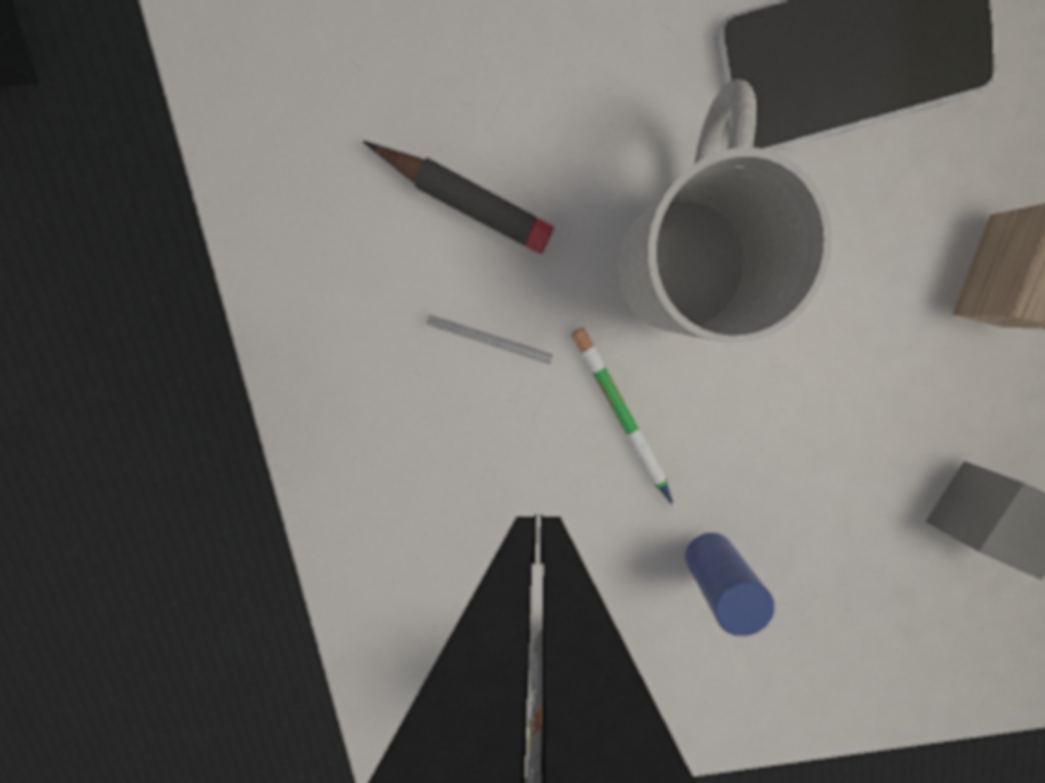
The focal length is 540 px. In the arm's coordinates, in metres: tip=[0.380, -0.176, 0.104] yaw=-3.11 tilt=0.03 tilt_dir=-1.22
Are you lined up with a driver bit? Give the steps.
Driver bit: pixel (489, 339)
Where the gripper would land: (544, 404)
Gap right in the image: about -0.033 m
Gap up in the image: about 0.038 m
Image right, in the arm's axes = (cos(yaw), sin(yaw)) = (cos(-3.11), sin(-3.11)) = (-1.000, -0.032)
Image up, in the arm's axes = (-sin(yaw), cos(yaw)) = (0.032, -1.000)
Move = gap right * image right + gap up * image up = -0.033 * (-1.000, -0.032) + 0.038 * (0.032, -1.000) = (0.034, -0.037) m
Target = tip + move = (0.380, -0.176) + (0.034, -0.037) = (0.414, -0.213) m
Length of the move = sqrt(0.034^2 + (-0.037)^2) = 0.050 m
Lined up (within 0.02 m)? 0.050 >= 0.02, so no
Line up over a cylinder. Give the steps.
Cylinder: pixel (728, 584)
Where the gripper would land: (544, 404)
Gap right in the image: about 0.101 m
Gap up in the image: about -0.084 m
Image right, in the arm's axes = (cos(yaw), sin(yaw)) = (cos(-3.11), sin(-3.11)) = (-1.000, -0.032)
Image up, in the arm's axes = (-sin(yaw), cos(yaw)) = (0.032, -1.000)
Move = gap right * image right + gap up * image up = 0.101 * (-1.000, -0.032) + (-0.084) * (0.032, -1.000) = (-0.104, 0.081) m
Target = tip + move = (0.380, -0.176) + (-0.104, 0.081) = (0.276, -0.095) m
Length of the move = sqrt((-0.104)^2 + 0.081^2) = 0.132 m
Already lined up (within 0.02 m)? 0.132 >= 0.02, so no
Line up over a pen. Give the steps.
Pen: pixel (622, 411)
Where the gripper would land: (544, 404)
Gap right in the image: about 0.046 m
Gap up in the image: about -0.001 m
Image right, in the arm's axes = (cos(yaw), sin(yaw)) = (cos(-3.11), sin(-3.11)) = (-1.000, -0.032)
Image up, in the arm's axes = (-sin(yaw), cos(yaw)) = (0.032, -1.000)
Move = gap right * image right + gap up * image up = 0.046 * (-1.000, -0.032) + (-0.001) * (0.032, -1.000) = (-0.046, 0.000) m
Target = tip + move = (0.380, -0.176) + (-0.046, 0.000) = (0.334, -0.176) m
Length of the move = sqrt((-0.046)^2 + 0.000^2) = 0.046 m
Already lined up (within 0.02 m)? 0.046 >= 0.02, so no
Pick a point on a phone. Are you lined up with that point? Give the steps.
Phone: pixel (854, 61)
Where the gripper would land: (544, 404)
Gap right in the image: about 0.159 m
Gap up in the image: about 0.188 m
Image right, in the arm's axes = (cos(yaw), sin(yaw)) = (cos(-3.11), sin(-3.11)) = (-1.000, -0.032)
Image up, in the arm's axes = (-sin(yaw), cos(yaw)) = (0.032, -1.000)
Move = gap right * image right + gap up * image up = 0.159 * (-1.000, -0.032) + 0.188 * (0.032, -1.000) = (-0.153, -0.193) m
Target = tip + move = (0.380, -0.176) + (-0.153, -0.193) = (0.227, -0.369) m
Length of the move = sqrt((-0.153)^2 + (-0.193)^2) = 0.246 m
Lined up (within 0.02 m)? 0.246 >= 0.02, so no
